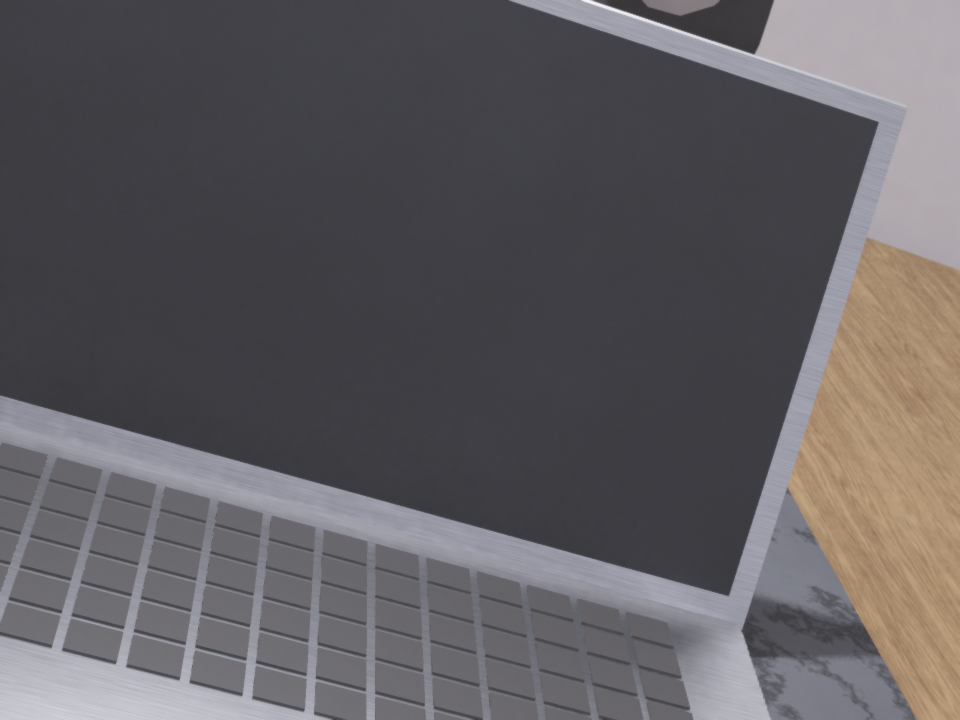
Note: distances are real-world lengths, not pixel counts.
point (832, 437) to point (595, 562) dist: 248 cm
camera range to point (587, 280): 68 cm
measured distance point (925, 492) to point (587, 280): 246 cm
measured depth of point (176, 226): 65 cm
